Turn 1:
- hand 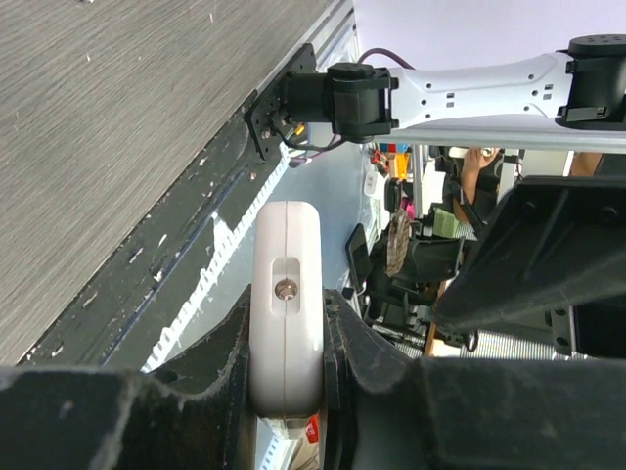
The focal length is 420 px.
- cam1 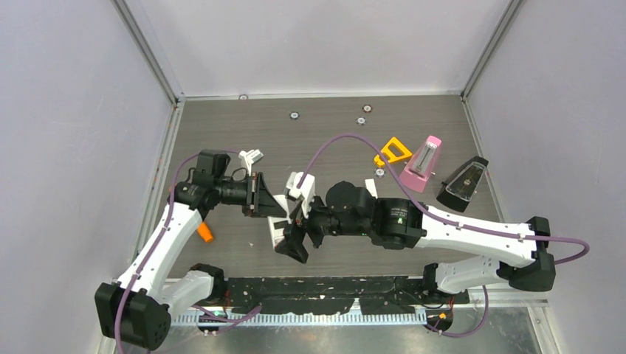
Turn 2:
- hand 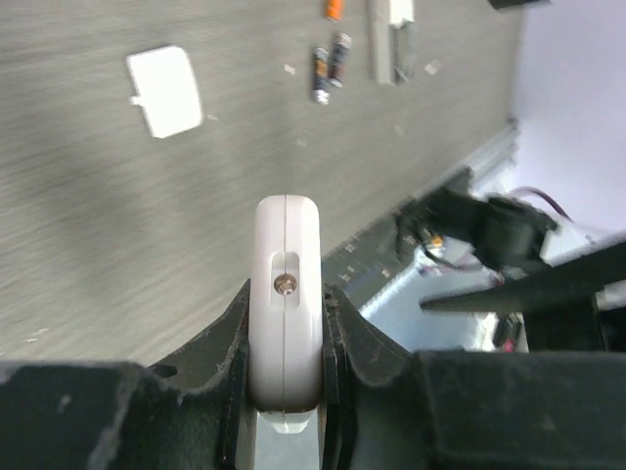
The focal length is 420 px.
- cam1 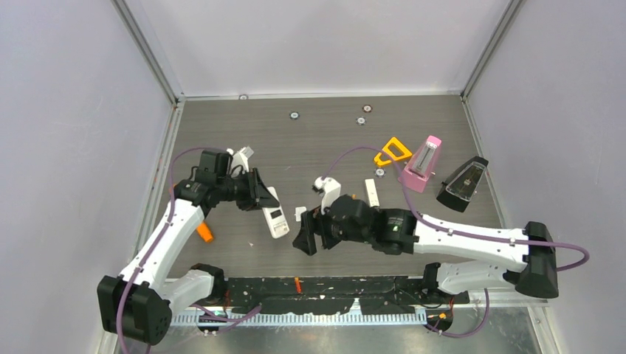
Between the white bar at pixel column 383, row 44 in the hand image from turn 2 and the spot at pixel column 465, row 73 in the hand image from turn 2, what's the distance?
I get 0.226 metres.
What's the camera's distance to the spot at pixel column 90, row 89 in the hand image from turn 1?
Its depth is about 0.305 metres.
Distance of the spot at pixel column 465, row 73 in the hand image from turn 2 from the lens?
0.563 metres or so.
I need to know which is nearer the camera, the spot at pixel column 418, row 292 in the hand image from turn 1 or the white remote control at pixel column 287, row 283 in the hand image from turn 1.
the white remote control at pixel column 287, row 283 in the hand image from turn 1
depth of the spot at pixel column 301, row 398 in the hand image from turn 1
I'd estimate 0.087 metres.
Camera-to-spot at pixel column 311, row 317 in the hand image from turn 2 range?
Somewhere near 0.096 metres.
